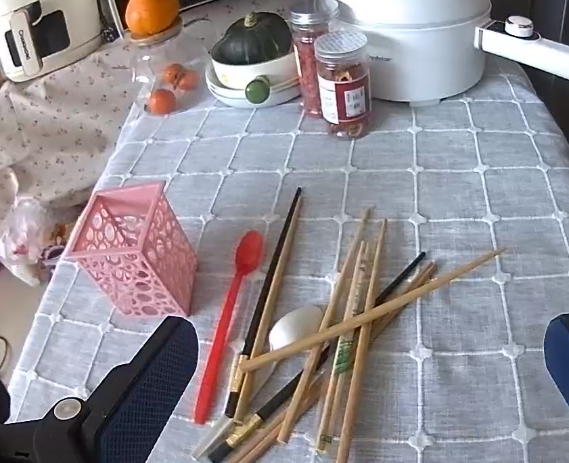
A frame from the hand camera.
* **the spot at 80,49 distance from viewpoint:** 649 millimetres
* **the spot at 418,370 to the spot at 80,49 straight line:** 739 millimetres
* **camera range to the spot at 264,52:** 518 millimetres
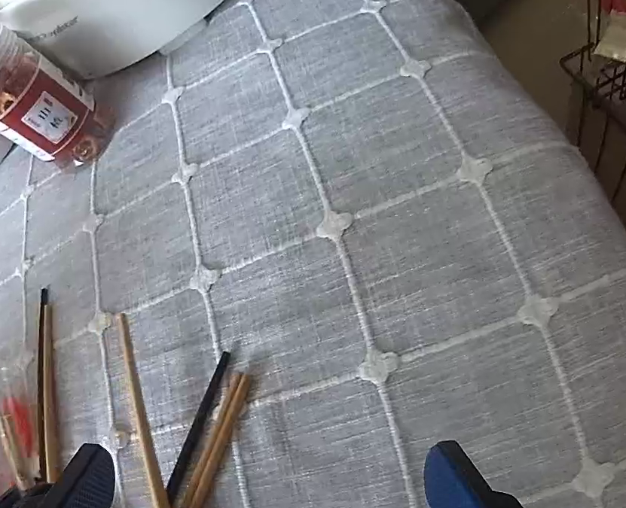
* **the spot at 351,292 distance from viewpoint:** 202 millimetres
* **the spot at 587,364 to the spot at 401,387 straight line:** 78 millimetres
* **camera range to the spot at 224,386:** 206 millimetres
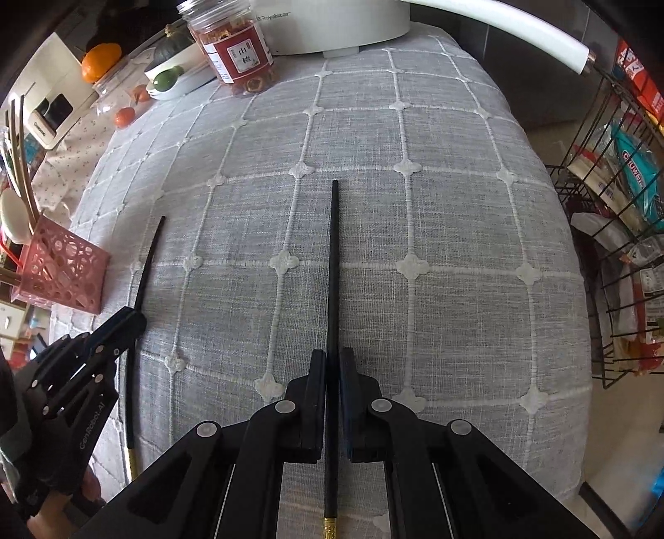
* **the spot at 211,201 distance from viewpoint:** 169 millimetres
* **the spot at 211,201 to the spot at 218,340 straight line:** 105 millimetres
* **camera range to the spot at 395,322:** 124 millimetres
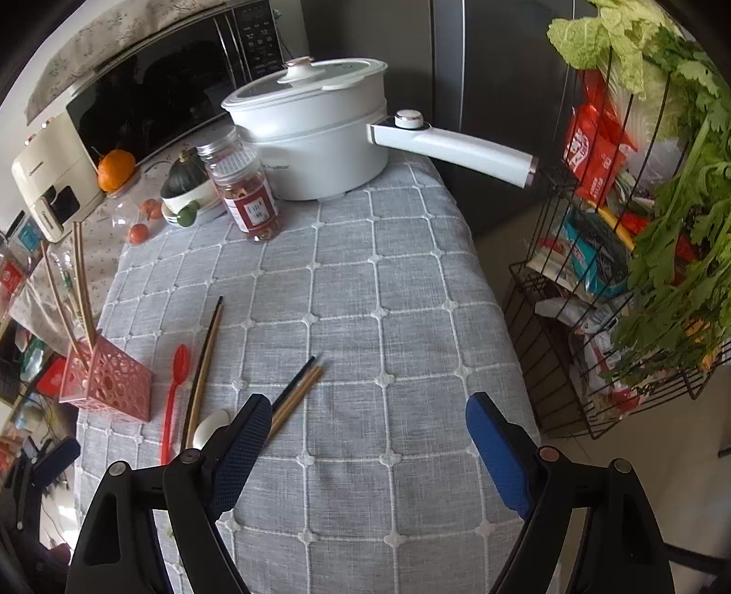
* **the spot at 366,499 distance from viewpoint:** 185 millimetres
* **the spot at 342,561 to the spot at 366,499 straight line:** 60 millimetres
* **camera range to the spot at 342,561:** 152 millimetres
